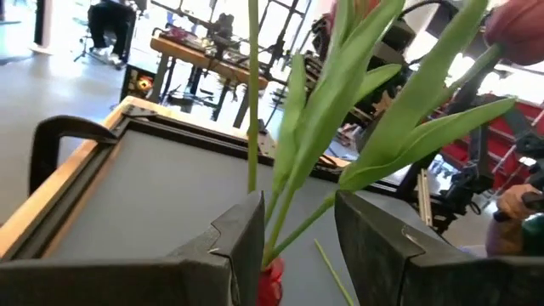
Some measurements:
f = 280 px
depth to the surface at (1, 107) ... 1806 millimeters
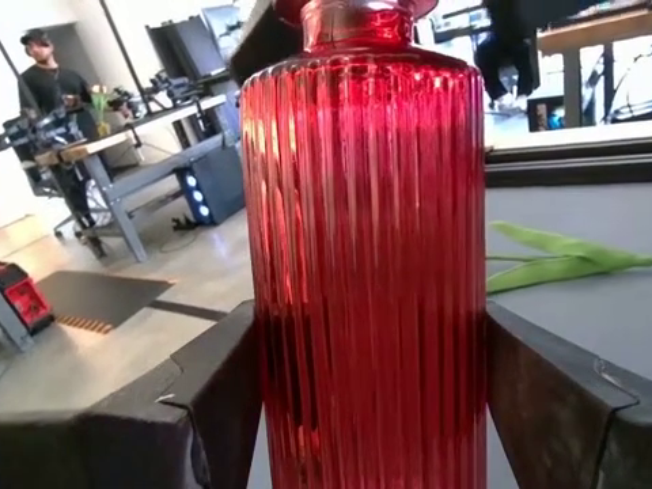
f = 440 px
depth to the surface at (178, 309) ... 2260 millimeters
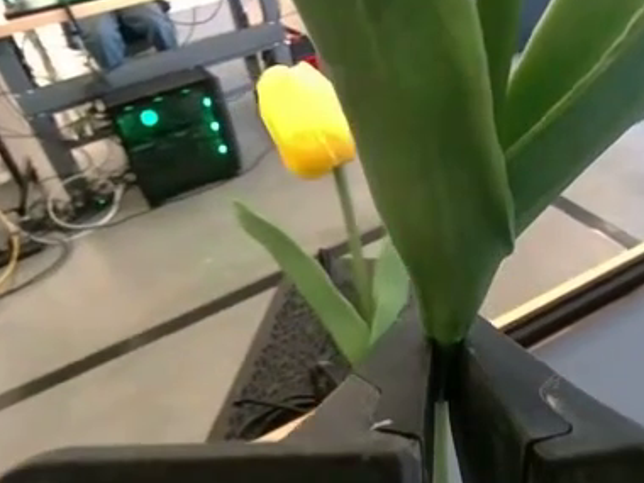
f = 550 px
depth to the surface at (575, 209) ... 1927 millimeters
